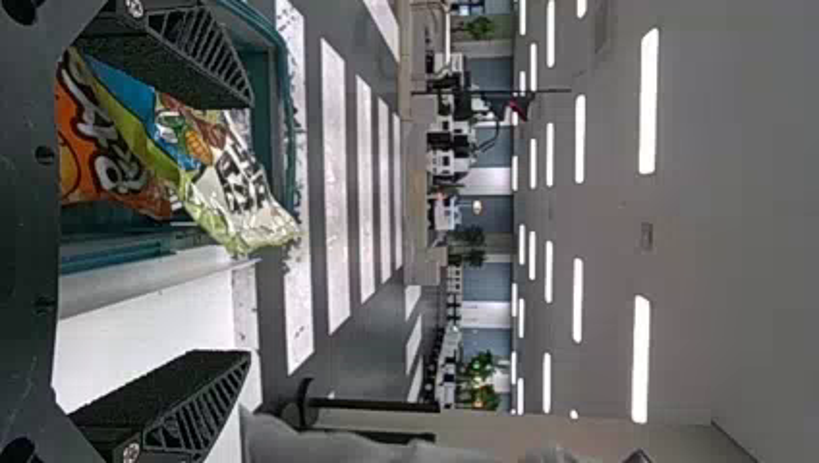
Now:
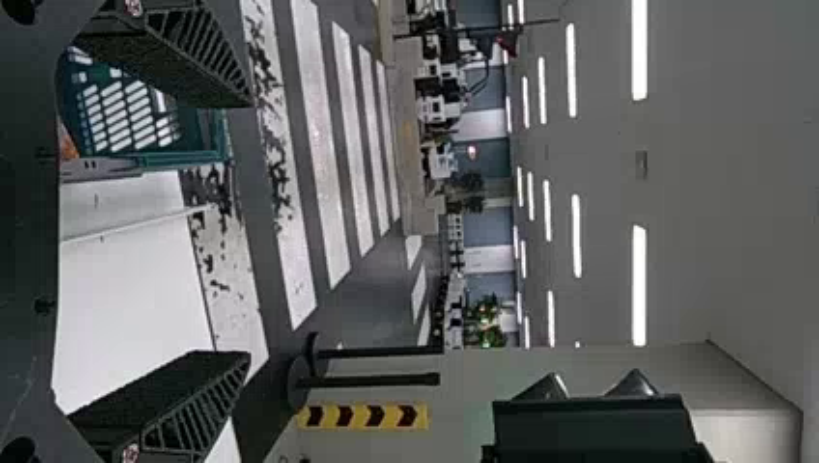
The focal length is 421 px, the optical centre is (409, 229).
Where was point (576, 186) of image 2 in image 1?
[579, 250]
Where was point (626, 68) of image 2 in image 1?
[634, 142]
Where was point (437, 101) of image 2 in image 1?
[447, 155]
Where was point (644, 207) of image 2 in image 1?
[649, 278]
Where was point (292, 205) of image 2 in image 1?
[301, 247]
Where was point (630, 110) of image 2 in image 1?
[637, 183]
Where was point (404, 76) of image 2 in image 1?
[418, 129]
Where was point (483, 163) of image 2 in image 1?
[487, 218]
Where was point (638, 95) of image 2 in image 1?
[645, 169]
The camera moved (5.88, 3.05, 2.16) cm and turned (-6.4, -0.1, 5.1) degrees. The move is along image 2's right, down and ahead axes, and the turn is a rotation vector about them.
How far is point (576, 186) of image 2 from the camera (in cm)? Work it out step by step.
In image 1: (579, 250)
Lens distortion: small
With the camera's turn undone = (579, 250) rotated by (6.4, 0.1, -5.1) degrees = (579, 188)
Disparity in x = 579 − 576 = 3 px, too small to triangulate
Depth by eye ≈ 615.7 cm
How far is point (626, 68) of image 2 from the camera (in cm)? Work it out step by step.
In image 1: (634, 142)
Lens distortion: small
With the camera's turn undone = (634, 142) rotated by (6.4, 0.1, -5.1) degrees = (631, 71)
Disparity in x = 631 − 626 = 5 px, too small to triangulate
Depth by eye ≈ 396.7 cm
